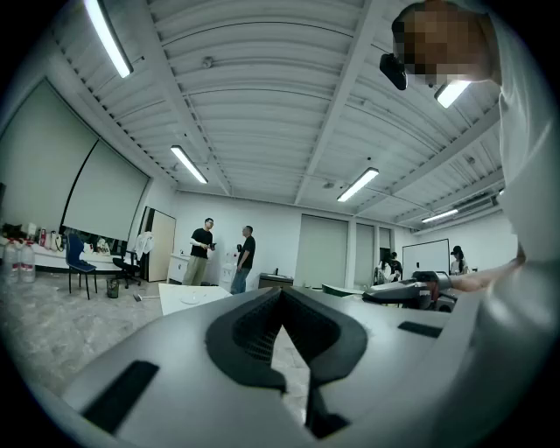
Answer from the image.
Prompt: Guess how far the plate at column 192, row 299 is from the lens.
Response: Depth: 931 mm.

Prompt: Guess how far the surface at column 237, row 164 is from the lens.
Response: Depth: 2683 mm.

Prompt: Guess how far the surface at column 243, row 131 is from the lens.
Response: Depth: 1819 mm.

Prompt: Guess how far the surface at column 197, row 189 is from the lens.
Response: Depth: 3804 mm.

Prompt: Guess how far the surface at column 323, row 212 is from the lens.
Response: Depth: 4122 mm.

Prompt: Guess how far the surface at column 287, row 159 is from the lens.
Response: Depth: 2373 mm.

